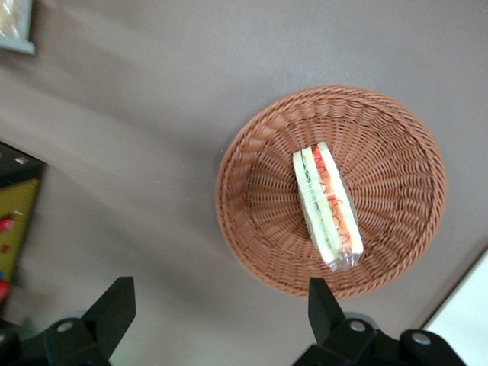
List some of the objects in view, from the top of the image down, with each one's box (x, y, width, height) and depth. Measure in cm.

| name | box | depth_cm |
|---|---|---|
| light blue tray | [0, 0, 36, 55] | 38.8 |
| brown wicker basket | [216, 85, 230, 213] | 41.1 |
| wrapped sandwich | [293, 142, 70, 129] | 33.7 |
| black and yellow box | [0, 143, 45, 141] | 41.0 |
| white board | [424, 251, 64, 115] | 47.4 |

